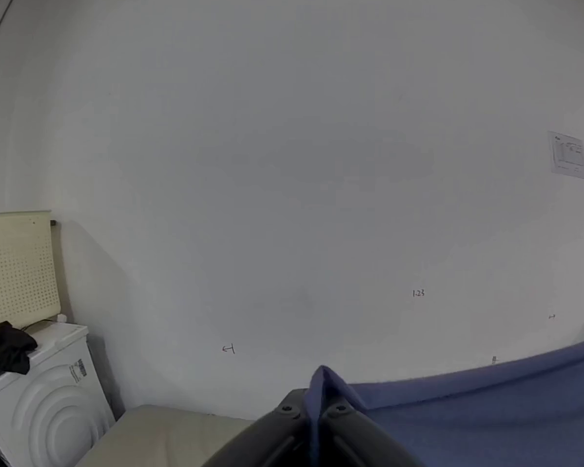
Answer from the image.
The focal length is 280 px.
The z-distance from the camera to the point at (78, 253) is 39.0 in.
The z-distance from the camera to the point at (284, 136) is 32.9 in.
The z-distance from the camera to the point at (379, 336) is 32.4 in.
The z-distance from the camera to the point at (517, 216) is 28.9 in.
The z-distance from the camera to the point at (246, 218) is 34.1 in.
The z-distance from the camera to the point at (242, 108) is 33.5 in.
